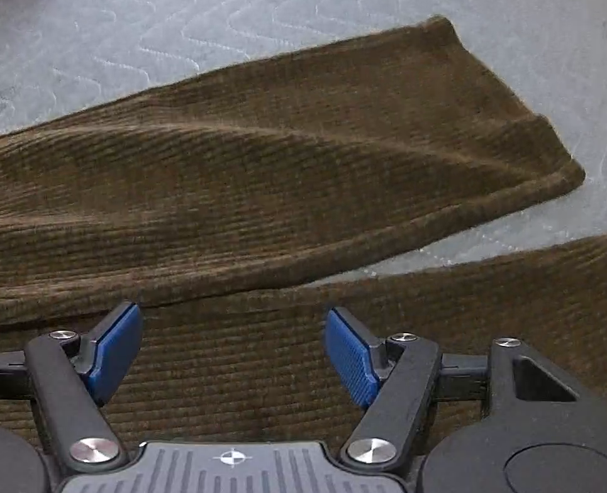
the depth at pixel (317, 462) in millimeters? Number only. 60
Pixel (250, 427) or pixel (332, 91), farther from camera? pixel (332, 91)
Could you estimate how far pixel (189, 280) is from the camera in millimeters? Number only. 305
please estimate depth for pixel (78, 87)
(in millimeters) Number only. 452
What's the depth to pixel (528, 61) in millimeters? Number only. 460
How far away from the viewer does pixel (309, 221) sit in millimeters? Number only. 338
